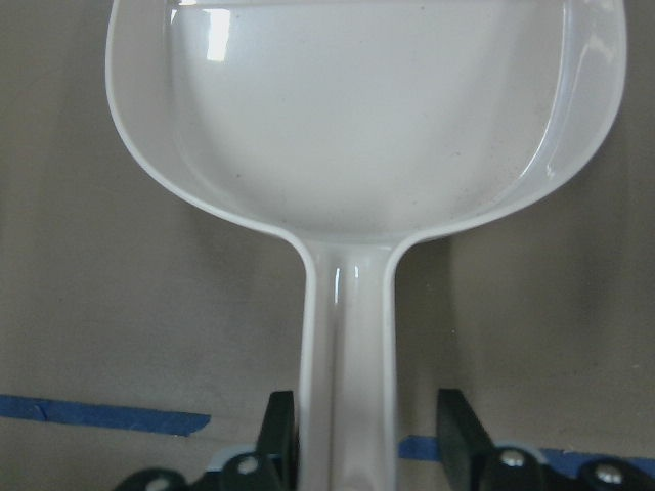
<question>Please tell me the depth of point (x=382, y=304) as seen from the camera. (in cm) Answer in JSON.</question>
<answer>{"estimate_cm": 16.0}</answer>
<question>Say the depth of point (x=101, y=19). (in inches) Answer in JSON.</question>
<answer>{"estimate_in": 10.6}</answer>
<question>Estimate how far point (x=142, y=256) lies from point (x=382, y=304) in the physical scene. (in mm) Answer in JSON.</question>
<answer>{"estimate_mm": 136}</answer>
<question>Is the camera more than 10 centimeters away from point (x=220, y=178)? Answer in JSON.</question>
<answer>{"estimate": true}</answer>
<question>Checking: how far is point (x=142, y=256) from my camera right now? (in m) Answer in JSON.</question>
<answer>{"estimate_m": 0.237}</answer>
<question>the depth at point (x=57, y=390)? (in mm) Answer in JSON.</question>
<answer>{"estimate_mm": 227}</answer>
